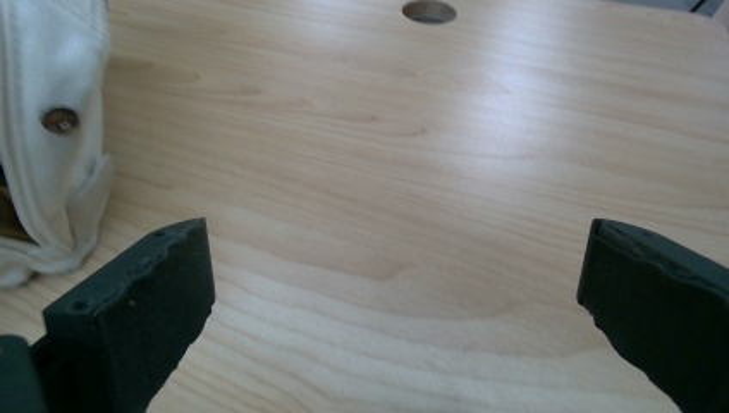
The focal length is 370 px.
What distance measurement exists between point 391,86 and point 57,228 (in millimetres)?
207

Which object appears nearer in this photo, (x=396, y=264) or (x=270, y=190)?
(x=396, y=264)

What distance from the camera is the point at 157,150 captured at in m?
0.221

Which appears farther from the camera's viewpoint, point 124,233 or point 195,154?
point 195,154

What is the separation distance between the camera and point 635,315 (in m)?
0.072

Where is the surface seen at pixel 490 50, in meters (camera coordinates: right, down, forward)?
(0.103, -0.126, 0.298)

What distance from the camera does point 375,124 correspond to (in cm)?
23.9

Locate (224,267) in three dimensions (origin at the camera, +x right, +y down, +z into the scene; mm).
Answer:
(-64, 28, 174)

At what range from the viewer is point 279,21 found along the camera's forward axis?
0.322 m

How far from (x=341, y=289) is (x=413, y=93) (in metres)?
0.154

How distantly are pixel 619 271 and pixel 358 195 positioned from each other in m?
0.140

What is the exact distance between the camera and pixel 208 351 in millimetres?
150

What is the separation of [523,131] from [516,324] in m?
0.131

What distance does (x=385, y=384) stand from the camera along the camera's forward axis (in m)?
0.144

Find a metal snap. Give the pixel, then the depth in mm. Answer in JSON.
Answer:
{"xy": [59, 119], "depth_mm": 124}

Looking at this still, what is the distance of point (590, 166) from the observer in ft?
0.718

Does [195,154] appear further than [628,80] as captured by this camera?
No

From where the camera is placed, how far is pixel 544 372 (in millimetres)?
148
